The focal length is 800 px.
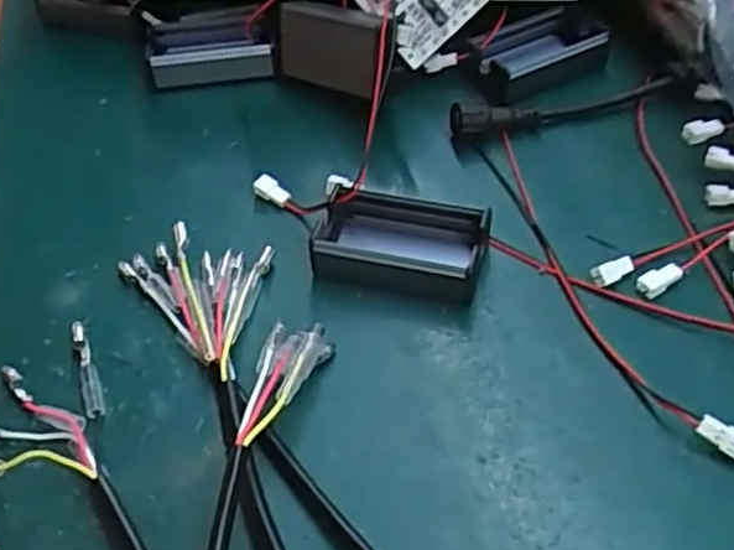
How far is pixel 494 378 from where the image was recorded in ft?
0.76

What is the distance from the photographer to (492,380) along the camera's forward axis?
0.755 feet

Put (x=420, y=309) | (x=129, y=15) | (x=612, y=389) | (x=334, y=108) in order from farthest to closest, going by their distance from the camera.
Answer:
1. (x=129, y=15)
2. (x=334, y=108)
3. (x=420, y=309)
4. (x=612, y=389)

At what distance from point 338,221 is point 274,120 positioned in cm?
7.3

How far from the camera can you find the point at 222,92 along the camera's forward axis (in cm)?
33.6

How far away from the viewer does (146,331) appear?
0.25m

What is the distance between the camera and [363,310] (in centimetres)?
25.3

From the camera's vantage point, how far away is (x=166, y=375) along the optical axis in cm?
23.7

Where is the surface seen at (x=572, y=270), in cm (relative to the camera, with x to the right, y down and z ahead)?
(6.5, -0.1, 25.5)

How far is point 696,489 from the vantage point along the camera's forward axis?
205 millimetres

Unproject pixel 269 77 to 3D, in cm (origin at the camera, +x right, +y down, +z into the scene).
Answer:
(-4.0, -8.2, 33.3)

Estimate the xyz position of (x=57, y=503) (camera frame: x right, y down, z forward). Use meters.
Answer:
(-0.081, 0.060, 0.210)

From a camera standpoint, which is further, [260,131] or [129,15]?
[129,15]

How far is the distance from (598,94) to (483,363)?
0.14m

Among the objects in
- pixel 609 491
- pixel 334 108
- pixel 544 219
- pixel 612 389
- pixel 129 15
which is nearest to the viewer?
pixel 609 491

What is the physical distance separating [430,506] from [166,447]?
74 millimetres

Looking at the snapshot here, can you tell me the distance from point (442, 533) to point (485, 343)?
61 mm

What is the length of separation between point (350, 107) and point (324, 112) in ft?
0.04

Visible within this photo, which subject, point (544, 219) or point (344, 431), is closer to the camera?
point (344, 431)

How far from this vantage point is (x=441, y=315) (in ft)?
0.82

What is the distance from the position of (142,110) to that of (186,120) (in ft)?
0.06

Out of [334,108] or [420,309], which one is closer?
[420,309]

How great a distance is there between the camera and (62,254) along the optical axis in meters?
0.27
